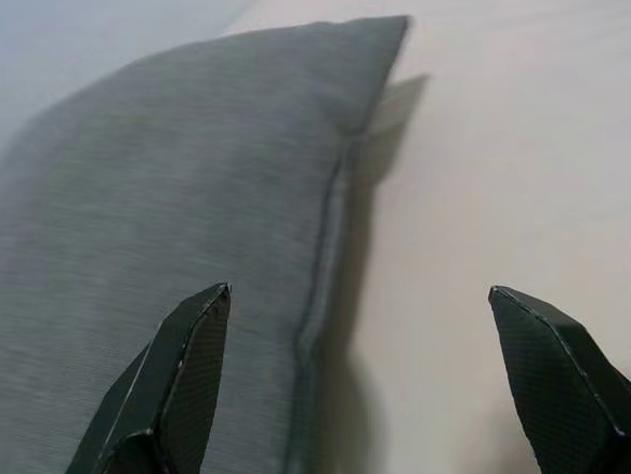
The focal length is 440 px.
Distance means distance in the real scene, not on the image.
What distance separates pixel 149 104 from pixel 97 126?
27 millimetres

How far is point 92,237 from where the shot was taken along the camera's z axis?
18.1cm

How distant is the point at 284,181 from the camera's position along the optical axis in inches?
7.75

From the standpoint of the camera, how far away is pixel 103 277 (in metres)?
0.17

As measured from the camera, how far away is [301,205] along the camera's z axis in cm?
19.7

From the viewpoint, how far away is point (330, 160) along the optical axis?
21.7cm

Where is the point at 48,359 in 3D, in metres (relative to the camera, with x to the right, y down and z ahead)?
(-0.093, 0.043, 0.155)

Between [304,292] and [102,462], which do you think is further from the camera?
[304,292]

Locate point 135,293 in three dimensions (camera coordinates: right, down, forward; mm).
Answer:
(-67, 21, 164)

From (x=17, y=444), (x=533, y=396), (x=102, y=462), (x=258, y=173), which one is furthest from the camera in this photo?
(x=258, y=173)

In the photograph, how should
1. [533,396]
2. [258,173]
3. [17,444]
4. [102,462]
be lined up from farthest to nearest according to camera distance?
[258,173] > [17,444] > [533,396] > [102,462]

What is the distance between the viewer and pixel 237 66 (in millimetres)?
234

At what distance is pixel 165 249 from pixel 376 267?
10.1 centimetres

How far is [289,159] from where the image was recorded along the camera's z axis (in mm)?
202

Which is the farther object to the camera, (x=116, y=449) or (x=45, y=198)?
(x=45, y=198)

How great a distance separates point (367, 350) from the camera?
0.635 ft

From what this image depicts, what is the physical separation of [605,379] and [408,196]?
176 millimetres

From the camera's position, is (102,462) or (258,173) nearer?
(102,462)

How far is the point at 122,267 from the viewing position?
0.558 ft

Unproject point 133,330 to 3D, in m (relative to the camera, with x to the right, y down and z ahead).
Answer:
(-0.065, 0.033, 0.157)

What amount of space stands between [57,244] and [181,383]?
13.7 cm

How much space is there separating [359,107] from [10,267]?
18.1cm

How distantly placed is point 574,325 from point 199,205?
143 millimetres
